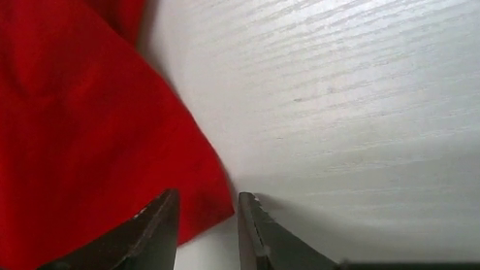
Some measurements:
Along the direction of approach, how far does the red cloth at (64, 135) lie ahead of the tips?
28 millimeters

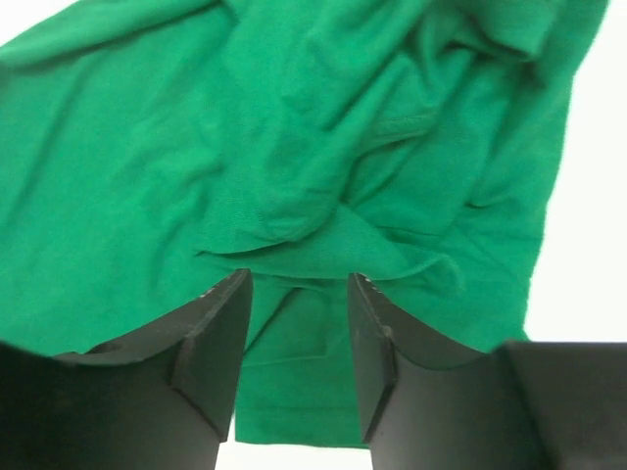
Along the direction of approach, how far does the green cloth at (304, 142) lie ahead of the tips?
49 millimeters

